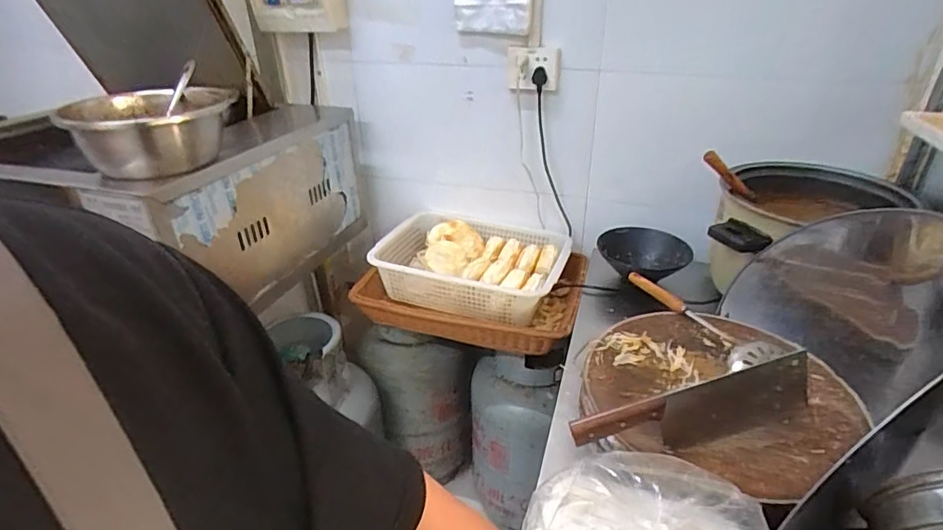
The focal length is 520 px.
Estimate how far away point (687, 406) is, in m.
0.66
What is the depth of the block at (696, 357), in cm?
77.4
